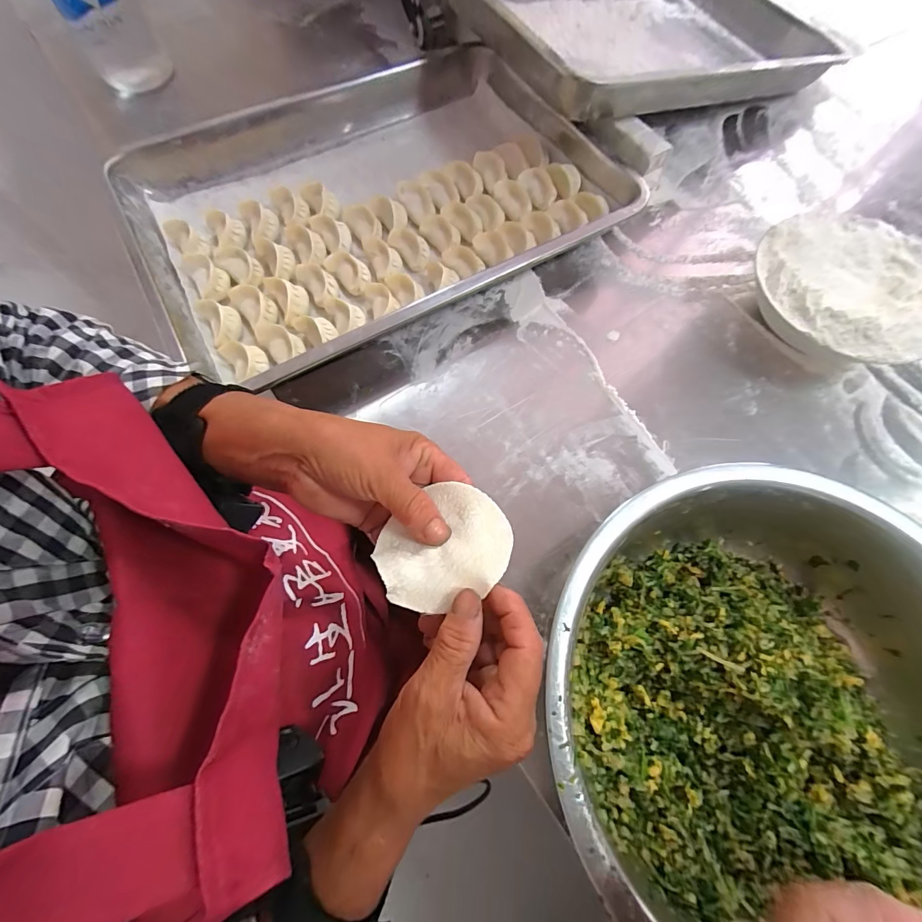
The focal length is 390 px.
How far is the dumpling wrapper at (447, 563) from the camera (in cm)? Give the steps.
Edges: (374, 548), (513, 548)
True size ≈ 8.0 cm
Apparent size = 513 - 374 = 139 px
Distance from the camera = focal length · true size / apparent size = 390 · 8.0 / 139 = 22.4 cm
